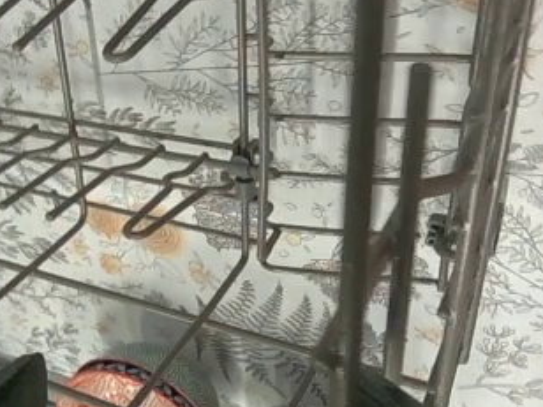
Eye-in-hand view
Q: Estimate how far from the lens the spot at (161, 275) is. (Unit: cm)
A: Somewhere near 47.7 cm.
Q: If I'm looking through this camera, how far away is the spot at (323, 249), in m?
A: Its depth is about 0.412 m.
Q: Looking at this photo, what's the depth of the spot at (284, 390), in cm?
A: 48.8 cm or so.
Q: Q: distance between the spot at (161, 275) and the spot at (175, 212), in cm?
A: 6.7 cm
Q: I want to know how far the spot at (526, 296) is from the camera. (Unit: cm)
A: I'd estimate 37.9 cm.
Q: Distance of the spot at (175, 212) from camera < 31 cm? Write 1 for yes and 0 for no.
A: 0
